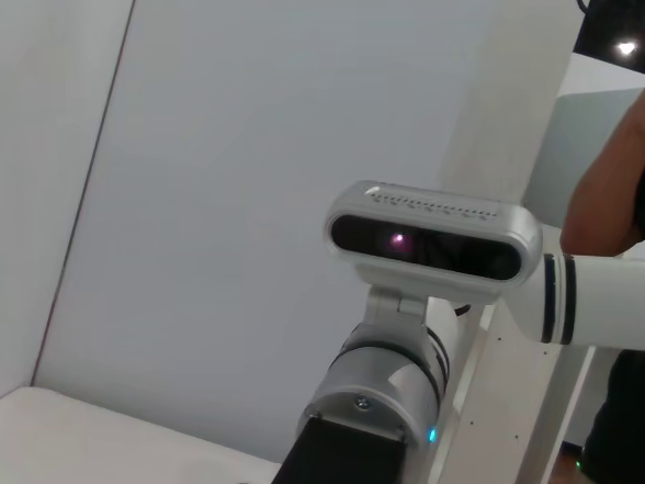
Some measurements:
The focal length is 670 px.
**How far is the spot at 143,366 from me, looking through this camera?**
I'd estimate 77.1 cm.

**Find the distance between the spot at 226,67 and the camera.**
Maybe 73.6 cm.

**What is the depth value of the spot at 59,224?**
The spot at 59,224 sits about 71.7 cm away.

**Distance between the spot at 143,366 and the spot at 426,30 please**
Just about 49.5 cm.

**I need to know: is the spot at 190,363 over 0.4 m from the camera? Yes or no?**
yes

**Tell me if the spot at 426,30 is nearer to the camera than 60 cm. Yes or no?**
no

